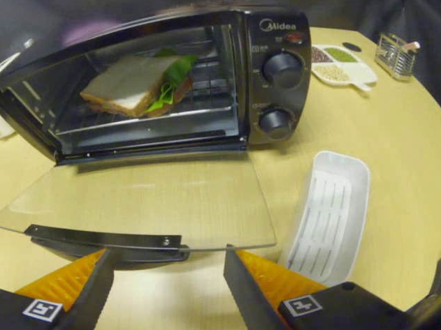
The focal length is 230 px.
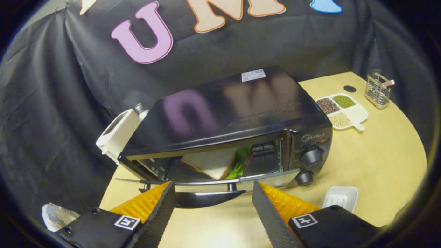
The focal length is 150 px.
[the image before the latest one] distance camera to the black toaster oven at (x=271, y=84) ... 185 mm
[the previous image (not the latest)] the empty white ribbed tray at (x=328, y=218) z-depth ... 240 mm
